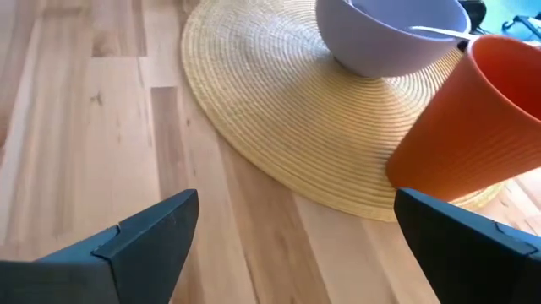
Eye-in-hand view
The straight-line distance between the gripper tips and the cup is 11 cm.
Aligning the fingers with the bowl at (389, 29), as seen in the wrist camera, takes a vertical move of 7 cm up.
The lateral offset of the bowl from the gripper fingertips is 8 cm right.
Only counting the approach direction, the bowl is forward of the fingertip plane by 14 cm.
